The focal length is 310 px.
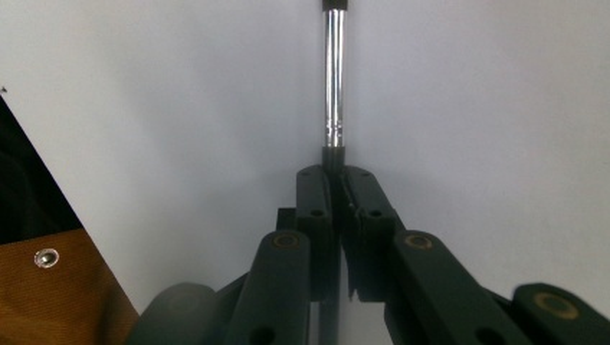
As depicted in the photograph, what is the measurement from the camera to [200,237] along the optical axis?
0.118m

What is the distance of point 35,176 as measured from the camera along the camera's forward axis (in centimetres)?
16.5

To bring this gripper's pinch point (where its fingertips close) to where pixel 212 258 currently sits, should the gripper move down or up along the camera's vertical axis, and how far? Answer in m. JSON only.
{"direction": "down", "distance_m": 0.027}

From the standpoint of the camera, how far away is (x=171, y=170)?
0.114m

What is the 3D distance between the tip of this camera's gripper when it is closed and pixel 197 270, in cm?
6.1

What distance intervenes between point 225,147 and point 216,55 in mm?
31

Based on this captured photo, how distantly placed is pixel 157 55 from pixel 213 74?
2.0cm

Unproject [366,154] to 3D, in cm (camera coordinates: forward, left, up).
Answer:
(10.5, -2.1, 0.6)

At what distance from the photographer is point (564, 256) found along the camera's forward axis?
0.106m

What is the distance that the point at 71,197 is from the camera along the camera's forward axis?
4.74 inches

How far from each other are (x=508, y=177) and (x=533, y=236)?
23 millimetres

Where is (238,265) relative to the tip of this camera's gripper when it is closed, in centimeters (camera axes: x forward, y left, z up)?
(0.7, 3.4, -2.9)

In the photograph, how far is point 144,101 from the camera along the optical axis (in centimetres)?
10.9

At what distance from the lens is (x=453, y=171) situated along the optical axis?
10.4 cm

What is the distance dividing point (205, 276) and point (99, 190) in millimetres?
52

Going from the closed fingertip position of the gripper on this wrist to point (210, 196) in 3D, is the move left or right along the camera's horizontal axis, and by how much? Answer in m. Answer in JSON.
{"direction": "left", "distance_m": 0.043}

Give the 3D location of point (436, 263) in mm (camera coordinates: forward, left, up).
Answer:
(62, -26, -18)

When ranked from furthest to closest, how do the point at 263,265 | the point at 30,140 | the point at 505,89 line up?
1. the point at 30,140
2. the point at 505,89
3. the point at 263,265

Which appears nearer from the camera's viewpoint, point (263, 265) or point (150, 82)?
point (263, 265)

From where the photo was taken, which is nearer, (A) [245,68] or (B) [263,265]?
(B) [263,265]

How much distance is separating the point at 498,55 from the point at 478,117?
1.9cm

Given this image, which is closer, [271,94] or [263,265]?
[263,265]

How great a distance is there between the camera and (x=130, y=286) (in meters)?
0.127

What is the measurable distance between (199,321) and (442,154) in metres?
0.087

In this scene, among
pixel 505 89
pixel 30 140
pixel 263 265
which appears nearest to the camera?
pixel 263 265

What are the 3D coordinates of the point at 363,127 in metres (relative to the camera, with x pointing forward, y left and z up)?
(0.103, -0.019, 0.015)

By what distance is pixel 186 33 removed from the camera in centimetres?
10.3
